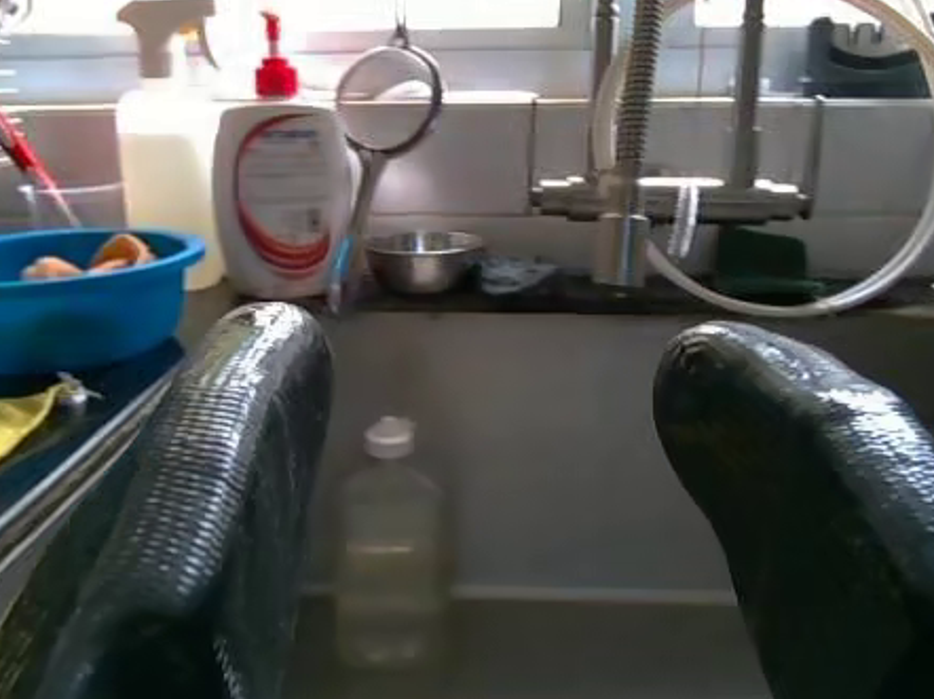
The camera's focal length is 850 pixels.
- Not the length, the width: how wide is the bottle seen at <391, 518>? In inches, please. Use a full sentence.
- The width across the bottle seen at <391, 518> works out to 2.7 inches.
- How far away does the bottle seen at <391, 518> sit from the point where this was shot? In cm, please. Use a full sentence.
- The camera sees the bottle seen at <391, 518> at a depth of 54.4 centimetres.
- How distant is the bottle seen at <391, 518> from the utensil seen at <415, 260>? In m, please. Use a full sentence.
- The distance from the utensil seen at <415, 260> to the bottle seen at <391, 518> is 0.170 metres.
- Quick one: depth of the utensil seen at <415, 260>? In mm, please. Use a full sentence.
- Measured from the camera, the utensil seen at <415, 260> is 572 millimetres away.
